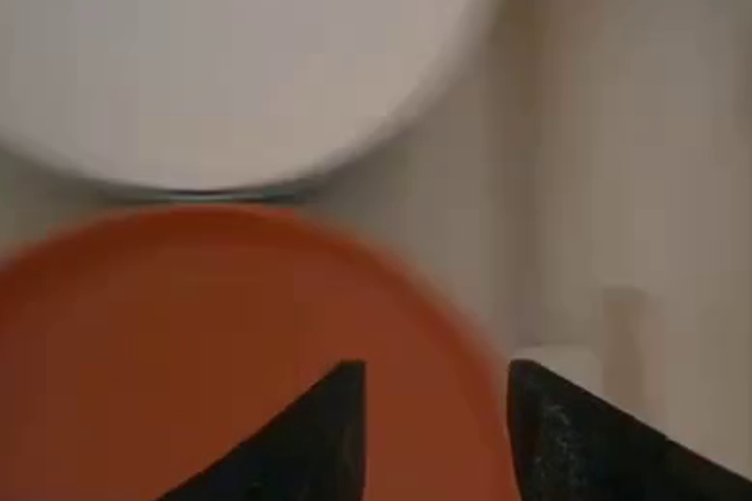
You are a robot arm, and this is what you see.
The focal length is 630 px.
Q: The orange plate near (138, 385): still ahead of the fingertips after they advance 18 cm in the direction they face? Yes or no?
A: No.
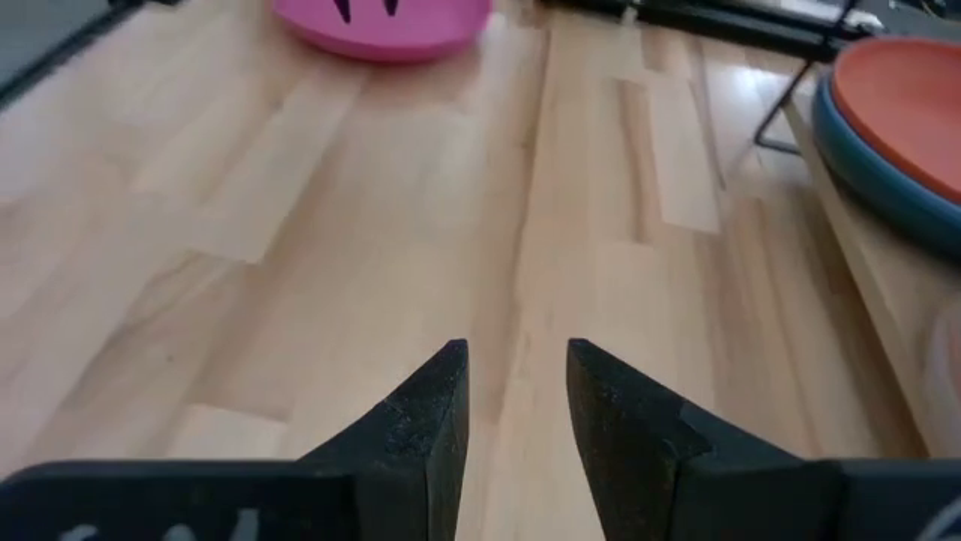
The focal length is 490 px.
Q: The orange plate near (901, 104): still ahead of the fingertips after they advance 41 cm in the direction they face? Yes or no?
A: No.
